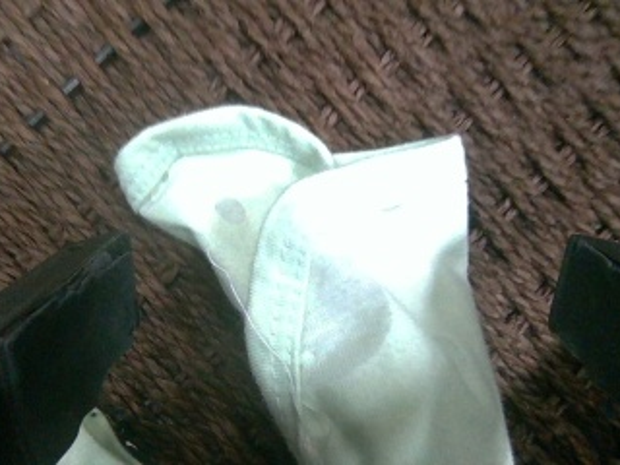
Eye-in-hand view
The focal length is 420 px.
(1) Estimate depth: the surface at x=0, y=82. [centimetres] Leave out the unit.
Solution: 11.2
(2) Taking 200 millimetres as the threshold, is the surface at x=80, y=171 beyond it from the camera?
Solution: no
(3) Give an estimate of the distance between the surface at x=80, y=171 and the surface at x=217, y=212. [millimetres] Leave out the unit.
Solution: 41
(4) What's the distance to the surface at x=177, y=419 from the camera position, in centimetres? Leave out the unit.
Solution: 11.9
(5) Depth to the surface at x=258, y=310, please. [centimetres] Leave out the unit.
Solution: 9.2
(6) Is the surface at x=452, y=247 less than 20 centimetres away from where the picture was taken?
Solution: yes
